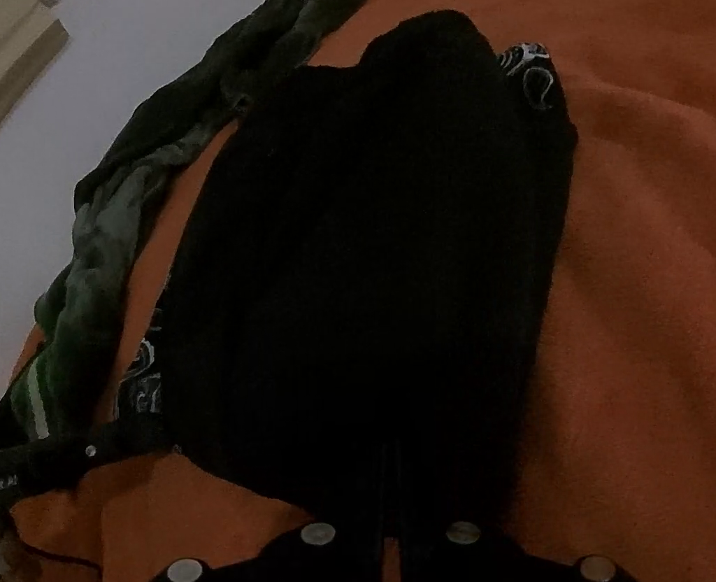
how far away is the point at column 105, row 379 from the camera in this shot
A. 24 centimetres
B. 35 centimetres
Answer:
B. 35 centimetres
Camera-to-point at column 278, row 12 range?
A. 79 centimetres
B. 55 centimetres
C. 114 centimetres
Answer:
B. 55 centimetres
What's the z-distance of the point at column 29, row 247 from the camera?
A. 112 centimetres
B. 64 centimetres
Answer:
B. 64 centimetres
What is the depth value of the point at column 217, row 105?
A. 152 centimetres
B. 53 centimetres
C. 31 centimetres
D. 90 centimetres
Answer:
B. 53 centimetres
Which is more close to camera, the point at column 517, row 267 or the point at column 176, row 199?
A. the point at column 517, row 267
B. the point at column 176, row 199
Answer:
A. the point at column 517, row 267
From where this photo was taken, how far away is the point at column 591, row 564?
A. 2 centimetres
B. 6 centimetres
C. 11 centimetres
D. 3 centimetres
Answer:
B. 6 centimetres
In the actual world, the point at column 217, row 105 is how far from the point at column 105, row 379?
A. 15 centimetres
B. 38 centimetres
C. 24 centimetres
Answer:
B. 38 centimetres
